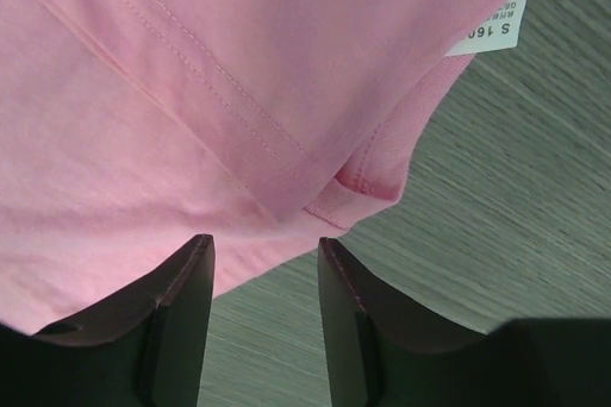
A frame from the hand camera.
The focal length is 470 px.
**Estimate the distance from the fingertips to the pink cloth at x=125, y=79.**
0.069 meters

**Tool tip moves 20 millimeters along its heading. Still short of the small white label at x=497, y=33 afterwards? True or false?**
True

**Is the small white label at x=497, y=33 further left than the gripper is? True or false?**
False

